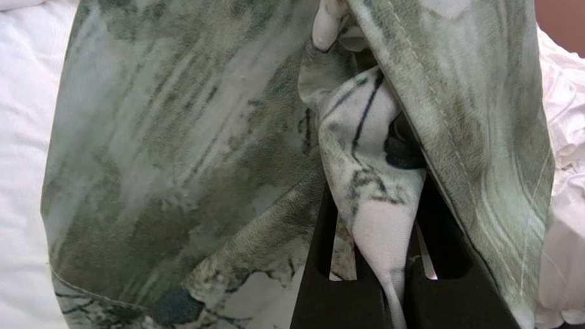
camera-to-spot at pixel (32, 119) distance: 622 mm
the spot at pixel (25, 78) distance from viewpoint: 683 mm
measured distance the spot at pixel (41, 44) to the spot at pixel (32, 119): 208 mm
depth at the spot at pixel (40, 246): 474 mm
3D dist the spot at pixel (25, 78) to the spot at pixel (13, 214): 284 mm
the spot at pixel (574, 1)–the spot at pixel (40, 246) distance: 2374 mm
